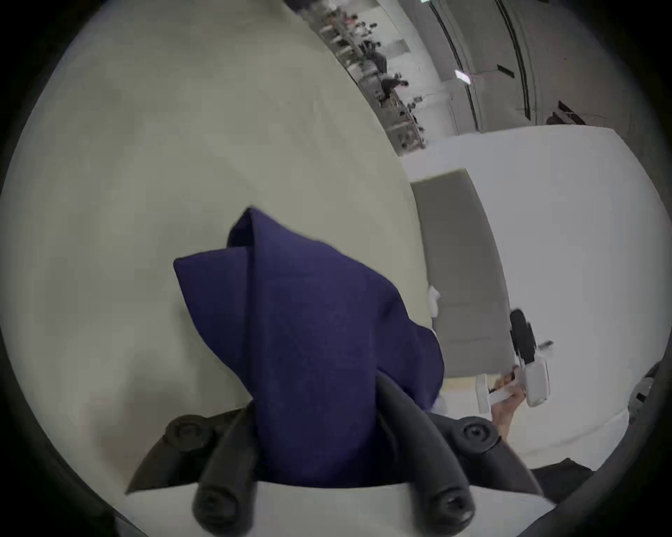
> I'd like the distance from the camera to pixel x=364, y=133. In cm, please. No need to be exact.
54
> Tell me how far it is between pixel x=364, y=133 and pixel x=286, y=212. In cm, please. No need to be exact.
53
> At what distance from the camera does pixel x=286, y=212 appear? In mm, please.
192
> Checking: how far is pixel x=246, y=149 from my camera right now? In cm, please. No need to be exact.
15
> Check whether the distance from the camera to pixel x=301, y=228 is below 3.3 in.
No
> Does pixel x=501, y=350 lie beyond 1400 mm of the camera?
No
